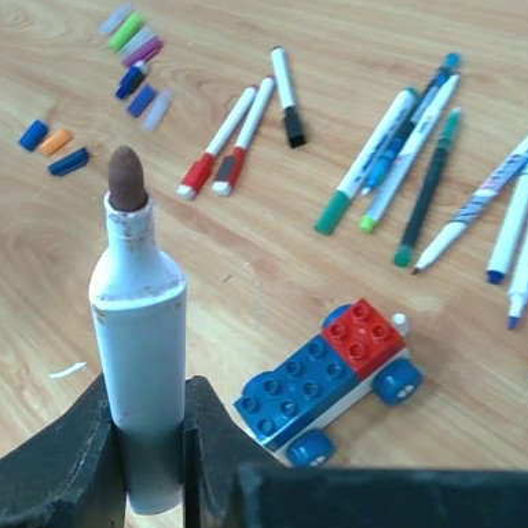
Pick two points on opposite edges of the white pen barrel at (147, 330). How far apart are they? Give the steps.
Actual span ≈ 1.5 cm
Edge pixels: (95, 330), (184, 330)
Apparent span = 184 - 95 = 89 px
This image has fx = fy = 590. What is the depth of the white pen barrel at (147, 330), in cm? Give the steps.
Depth = focal length * actual span / apparent span = 590 * 1.5 / 89 = 9.9 cm
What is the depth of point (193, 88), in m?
0.525
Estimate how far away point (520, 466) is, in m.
0.303
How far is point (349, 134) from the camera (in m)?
0.431
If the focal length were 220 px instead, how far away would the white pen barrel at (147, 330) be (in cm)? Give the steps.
Depth = focal length * actual span / apparent span = 220 * 1.5 / 89 = 3.7 cm
